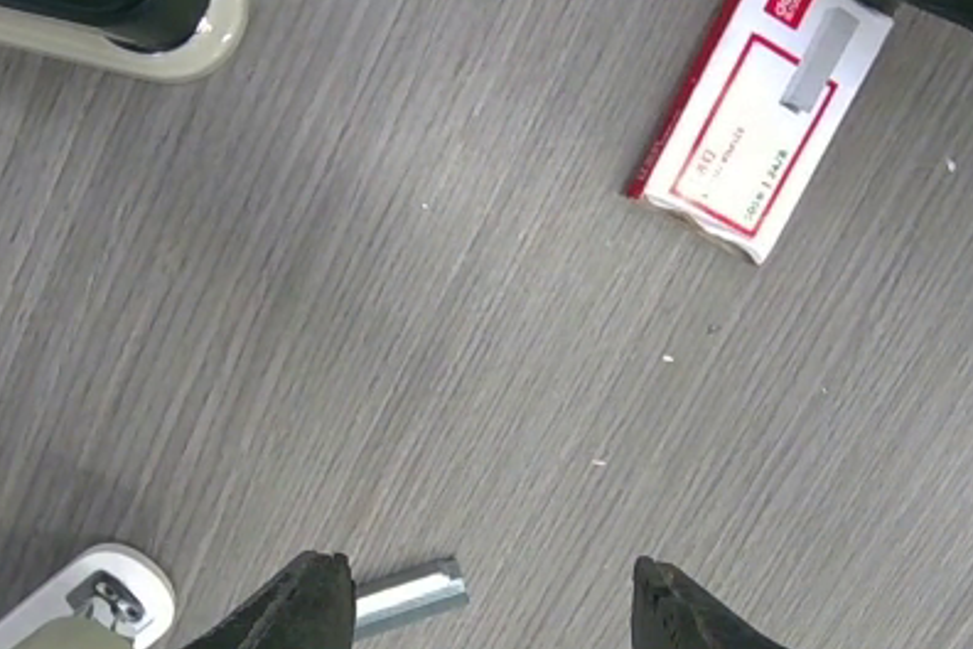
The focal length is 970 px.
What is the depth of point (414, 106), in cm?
23.3
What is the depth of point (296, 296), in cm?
24.2
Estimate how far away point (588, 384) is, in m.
0.265
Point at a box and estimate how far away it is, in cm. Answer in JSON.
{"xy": [792, 45], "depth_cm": 23.5}
